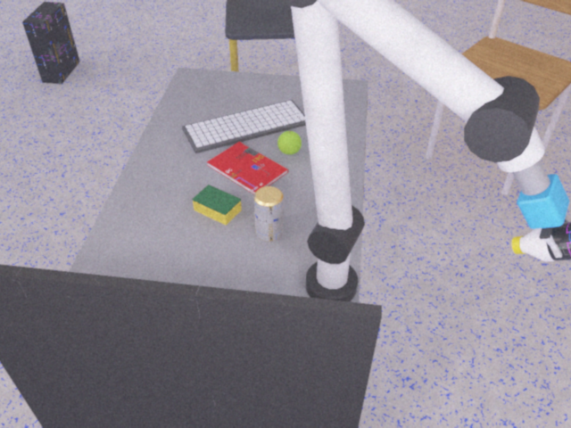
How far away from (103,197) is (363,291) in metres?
1.188

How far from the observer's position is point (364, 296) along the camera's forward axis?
6.626ft

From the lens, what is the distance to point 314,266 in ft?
3.985

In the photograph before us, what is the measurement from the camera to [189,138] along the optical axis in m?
1.587

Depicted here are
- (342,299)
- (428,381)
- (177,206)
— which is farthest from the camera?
(428,381)

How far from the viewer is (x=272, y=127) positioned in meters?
1.624

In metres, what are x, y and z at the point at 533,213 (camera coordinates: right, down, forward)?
(0.368, -0.001, 0.830)

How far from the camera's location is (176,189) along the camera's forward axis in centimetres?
144.8

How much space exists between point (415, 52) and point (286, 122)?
2.982 feet

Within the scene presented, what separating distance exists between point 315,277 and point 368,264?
3.202 feet

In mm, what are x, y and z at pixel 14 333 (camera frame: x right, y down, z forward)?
(-465, 205, 951)

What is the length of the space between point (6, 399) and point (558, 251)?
163.3cm

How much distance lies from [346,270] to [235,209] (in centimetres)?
35.0

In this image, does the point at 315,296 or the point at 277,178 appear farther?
the point at 277,178

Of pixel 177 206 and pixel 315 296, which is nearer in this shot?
pixel 315 296

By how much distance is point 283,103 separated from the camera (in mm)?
1715

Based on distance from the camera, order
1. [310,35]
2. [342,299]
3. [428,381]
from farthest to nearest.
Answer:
[428,381] > [342,299] > [310,35]

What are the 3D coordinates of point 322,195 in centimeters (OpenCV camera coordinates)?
(6.7, -3.3, 100.6)

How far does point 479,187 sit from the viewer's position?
2460 mm

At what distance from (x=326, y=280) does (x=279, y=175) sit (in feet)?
1.355

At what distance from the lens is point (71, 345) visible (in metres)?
0.955

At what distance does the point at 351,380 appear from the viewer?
91.4 cm

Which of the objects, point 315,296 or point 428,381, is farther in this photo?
point 428,381
